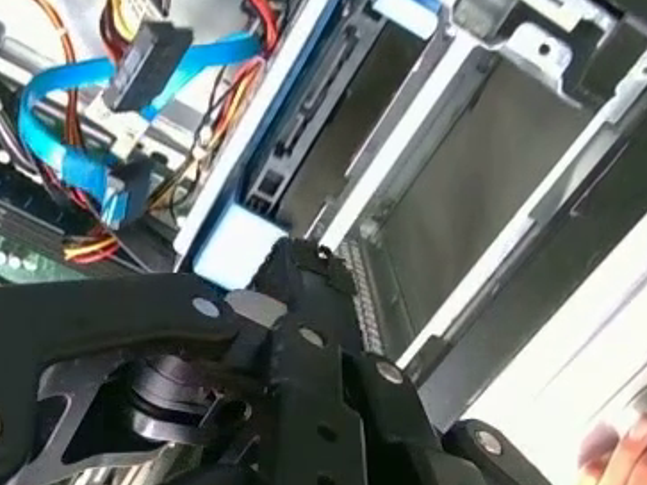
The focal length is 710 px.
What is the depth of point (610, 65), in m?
0.175
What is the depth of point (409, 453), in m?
0.101
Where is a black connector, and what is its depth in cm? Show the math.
Position in the image: (159, 45)
Edge pixels: (119, 111), (171, 25)
Size in pixels = √((171 - 119)² + (111 - 25)²) = 100 px
Physical size ≈ 2.4 cm
Depth = focal length · physical size / size in pixels = 710 · 2.4 / 100 = 17.0 cm
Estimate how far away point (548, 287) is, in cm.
20.2
